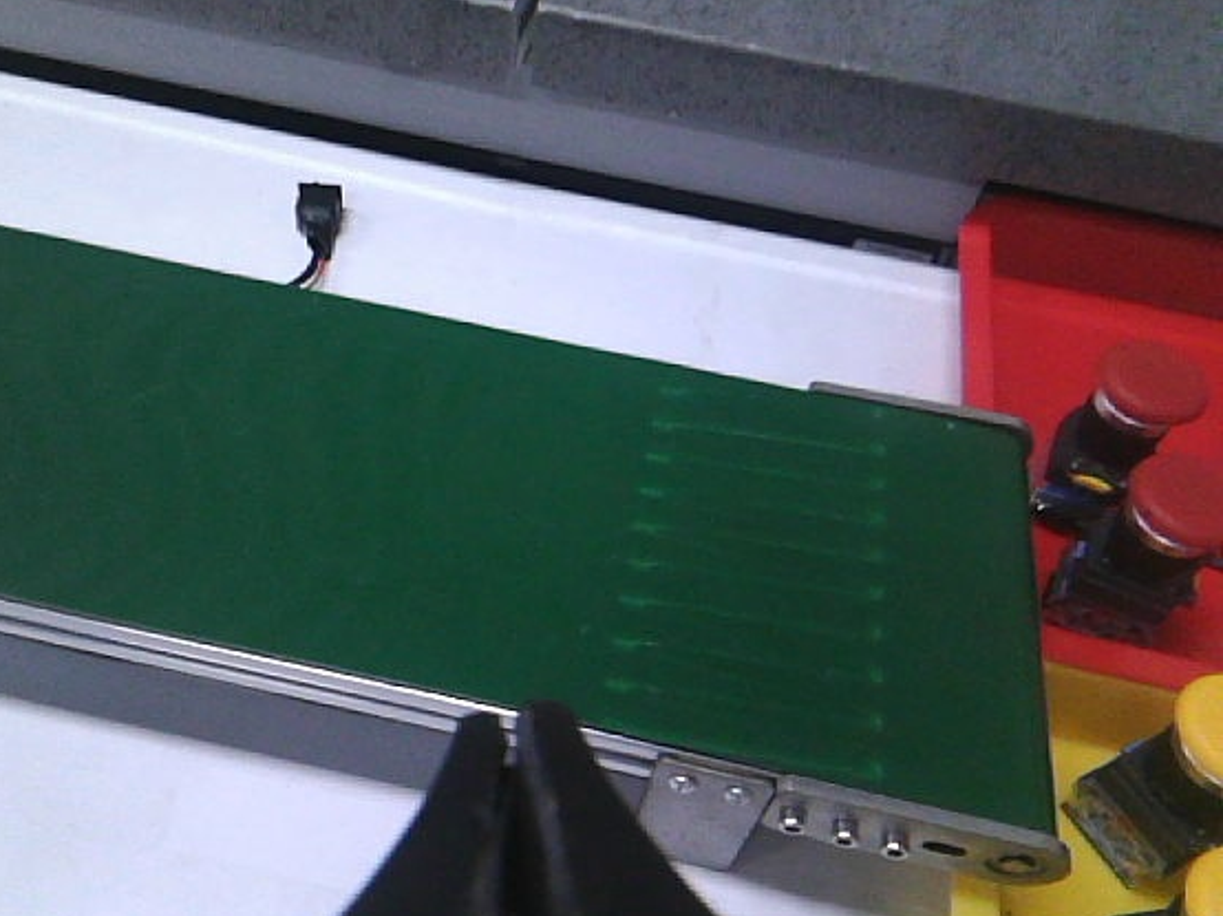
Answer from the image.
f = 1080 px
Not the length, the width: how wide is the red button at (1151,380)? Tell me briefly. The real width of the red button at (1151,380) is roughly 3.7 cm.
